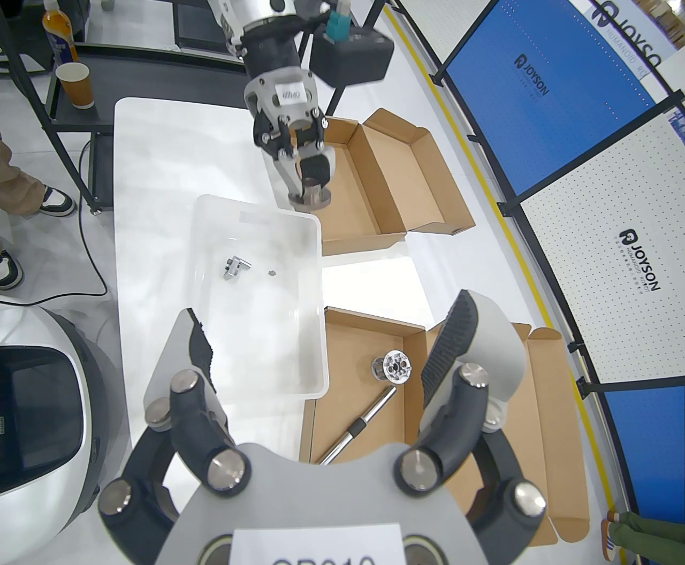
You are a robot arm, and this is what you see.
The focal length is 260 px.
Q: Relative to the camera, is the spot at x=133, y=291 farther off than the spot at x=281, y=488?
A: Yes.
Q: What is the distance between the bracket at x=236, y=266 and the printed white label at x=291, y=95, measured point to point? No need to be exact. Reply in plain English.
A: About 11 in apart.
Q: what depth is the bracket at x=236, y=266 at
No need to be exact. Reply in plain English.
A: It's about 18 in away.
